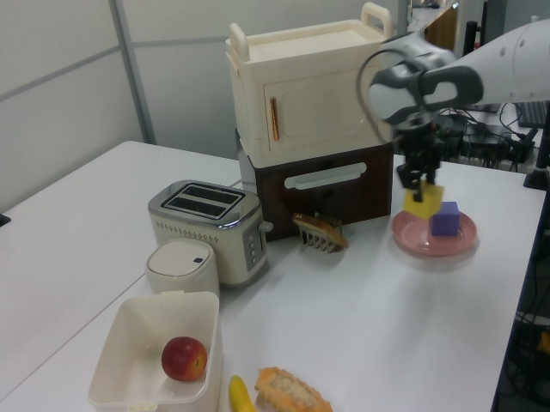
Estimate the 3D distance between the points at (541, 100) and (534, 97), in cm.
1.6
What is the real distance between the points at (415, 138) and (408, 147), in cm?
2.5
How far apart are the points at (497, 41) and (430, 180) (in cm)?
46.4
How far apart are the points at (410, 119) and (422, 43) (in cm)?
15.0
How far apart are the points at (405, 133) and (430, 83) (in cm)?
27.4
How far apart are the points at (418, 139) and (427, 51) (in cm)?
18.9
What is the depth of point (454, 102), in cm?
80.4
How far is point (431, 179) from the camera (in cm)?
117.3
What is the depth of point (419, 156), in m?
1.114
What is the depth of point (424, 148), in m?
1.085
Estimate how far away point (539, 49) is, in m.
0.674
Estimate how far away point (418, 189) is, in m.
1.138
